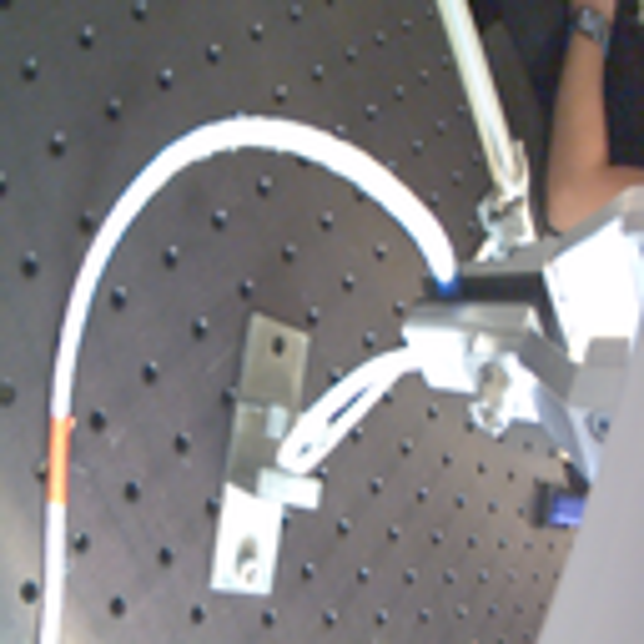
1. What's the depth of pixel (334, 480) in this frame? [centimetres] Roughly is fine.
24 centimetres
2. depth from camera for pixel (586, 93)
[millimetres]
607 millimetres
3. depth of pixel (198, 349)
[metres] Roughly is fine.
0.21 metres
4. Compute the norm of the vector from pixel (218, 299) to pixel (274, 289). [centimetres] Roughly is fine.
3 centimetres
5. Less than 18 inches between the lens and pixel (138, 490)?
yes
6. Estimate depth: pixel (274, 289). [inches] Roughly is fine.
9 inches
